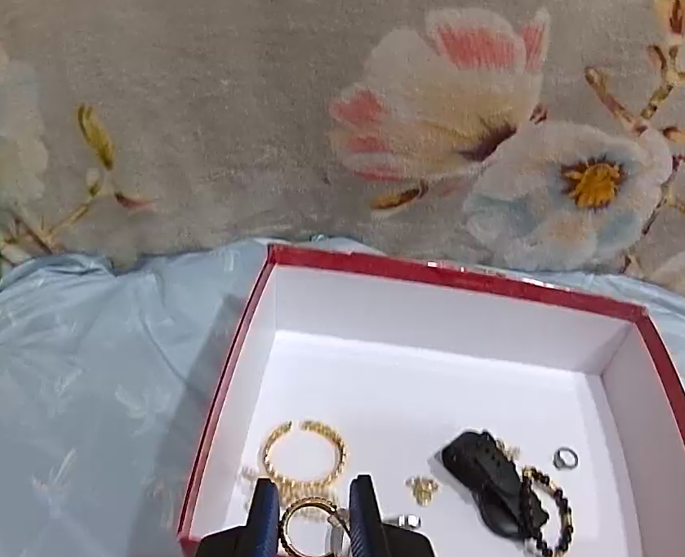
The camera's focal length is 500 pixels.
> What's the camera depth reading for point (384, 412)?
around 382 mm
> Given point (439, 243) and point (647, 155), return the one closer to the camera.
point (647, 155)
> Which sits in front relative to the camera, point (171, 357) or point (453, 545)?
point (453, 545)
